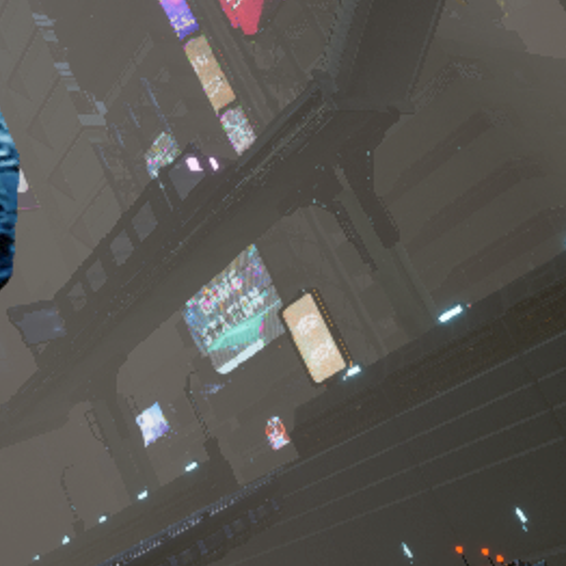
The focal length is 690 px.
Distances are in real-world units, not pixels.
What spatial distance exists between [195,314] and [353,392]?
24297mm

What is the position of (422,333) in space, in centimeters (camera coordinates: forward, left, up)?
(2806, -575, -202)

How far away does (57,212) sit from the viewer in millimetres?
70945

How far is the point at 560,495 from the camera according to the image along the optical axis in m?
22.0

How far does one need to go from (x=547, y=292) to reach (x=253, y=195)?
46.7 feet

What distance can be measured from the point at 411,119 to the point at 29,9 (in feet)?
165

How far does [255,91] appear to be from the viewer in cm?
4957

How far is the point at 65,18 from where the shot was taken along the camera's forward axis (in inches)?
2200

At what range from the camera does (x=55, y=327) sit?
42.2 meters

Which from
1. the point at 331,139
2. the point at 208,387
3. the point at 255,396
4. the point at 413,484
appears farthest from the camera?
the point at 208,387

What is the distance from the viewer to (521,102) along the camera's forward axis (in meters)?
36.5

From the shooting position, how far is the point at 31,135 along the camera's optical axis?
72.7 metres

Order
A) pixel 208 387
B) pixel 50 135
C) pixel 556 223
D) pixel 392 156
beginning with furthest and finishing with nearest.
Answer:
pixel 50 135 → pixel 208 387 → pixel 392 156 → pixel 556 223

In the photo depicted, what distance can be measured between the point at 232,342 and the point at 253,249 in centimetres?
713

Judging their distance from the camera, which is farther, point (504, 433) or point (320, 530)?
point (320, 530)

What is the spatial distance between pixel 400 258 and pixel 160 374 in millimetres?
38033

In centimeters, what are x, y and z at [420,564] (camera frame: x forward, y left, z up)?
(2656, -528, -1063)

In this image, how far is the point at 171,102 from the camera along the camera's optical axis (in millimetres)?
50067

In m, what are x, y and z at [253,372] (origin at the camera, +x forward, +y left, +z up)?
(47.43, 1.84, -5.97)

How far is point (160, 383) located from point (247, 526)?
40289mm

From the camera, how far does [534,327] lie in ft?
72.2

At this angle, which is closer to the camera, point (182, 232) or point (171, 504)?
point (182, 232)

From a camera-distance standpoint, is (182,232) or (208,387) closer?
(182,232)
